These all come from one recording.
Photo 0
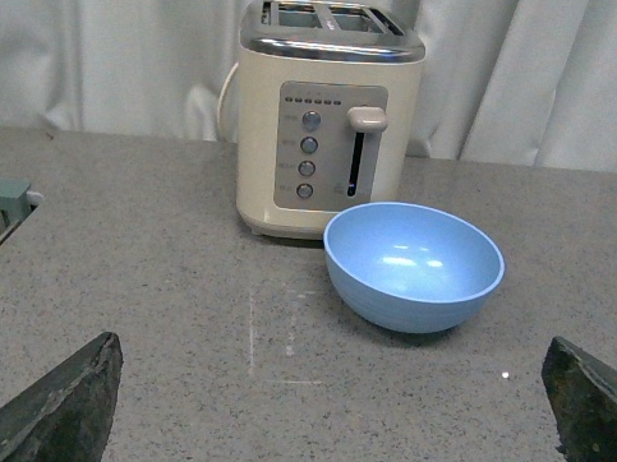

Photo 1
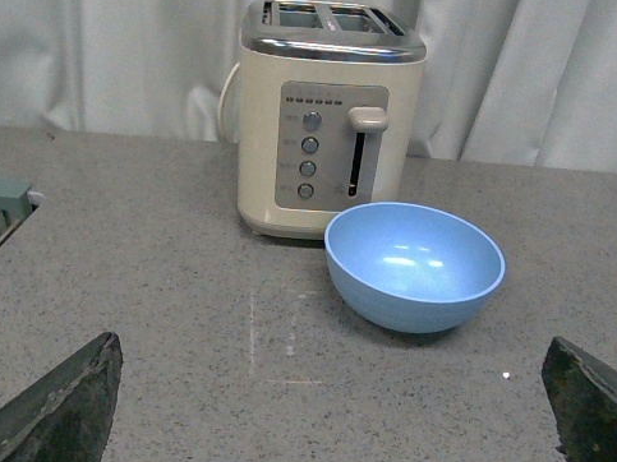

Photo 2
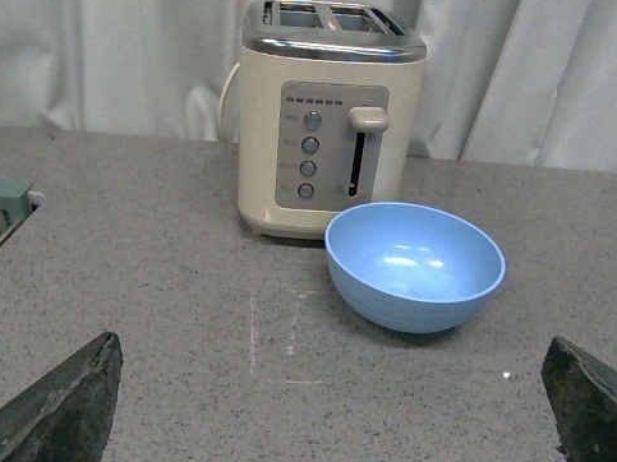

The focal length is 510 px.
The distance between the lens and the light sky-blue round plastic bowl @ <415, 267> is 452mm.
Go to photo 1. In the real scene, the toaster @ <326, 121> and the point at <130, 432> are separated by 272mm, point to point.
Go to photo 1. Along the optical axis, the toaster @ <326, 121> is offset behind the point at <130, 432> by 127mm.
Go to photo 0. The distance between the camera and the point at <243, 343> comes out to 367mm.
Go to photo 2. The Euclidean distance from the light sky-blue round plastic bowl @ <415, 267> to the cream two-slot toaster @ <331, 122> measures 145mm.
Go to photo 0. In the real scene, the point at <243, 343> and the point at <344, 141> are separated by 184mm, point to point.
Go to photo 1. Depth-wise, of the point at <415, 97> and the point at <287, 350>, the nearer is the point at <287, 350>.
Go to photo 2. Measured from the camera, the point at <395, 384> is 348mm away.
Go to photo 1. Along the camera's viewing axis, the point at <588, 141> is 706mm out.
